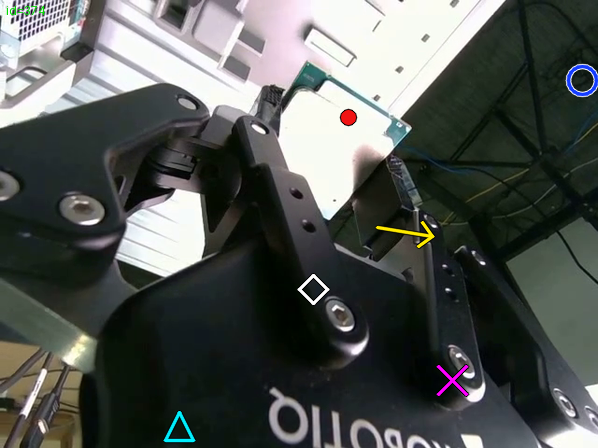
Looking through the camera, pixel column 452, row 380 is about 7.4 cm away.
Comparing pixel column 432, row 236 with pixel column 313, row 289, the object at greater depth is pixel column 432, row 236.
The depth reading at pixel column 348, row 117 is 14.6 cm.
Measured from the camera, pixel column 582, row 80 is 123.1 cm away.
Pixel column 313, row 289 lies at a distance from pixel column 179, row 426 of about 3.2 cm.
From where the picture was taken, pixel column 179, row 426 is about 5.0 cm away.
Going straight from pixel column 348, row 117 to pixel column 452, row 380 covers 10.4 cm.
